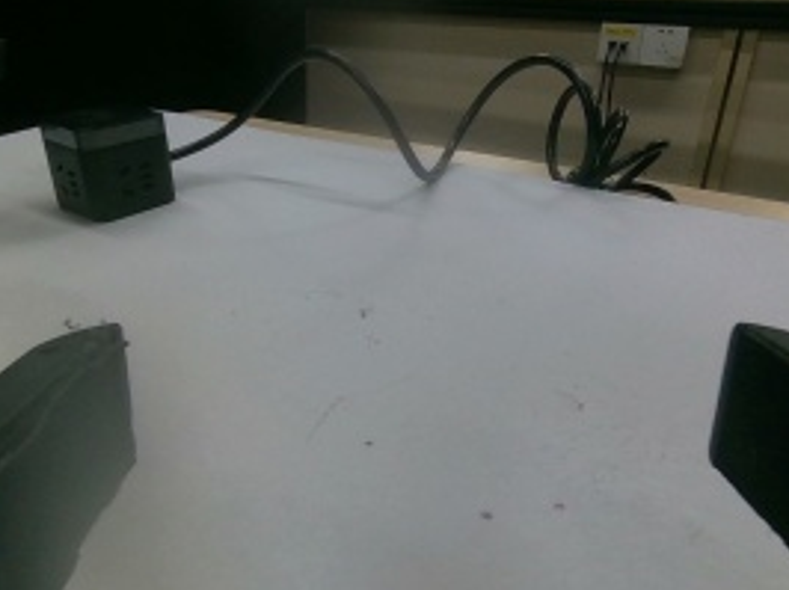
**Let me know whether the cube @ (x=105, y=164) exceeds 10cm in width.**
no

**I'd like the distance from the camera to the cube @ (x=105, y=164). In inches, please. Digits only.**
14.8

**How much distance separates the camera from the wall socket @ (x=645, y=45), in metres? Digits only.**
1.327

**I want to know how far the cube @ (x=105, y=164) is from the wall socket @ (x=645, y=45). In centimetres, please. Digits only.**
128.5

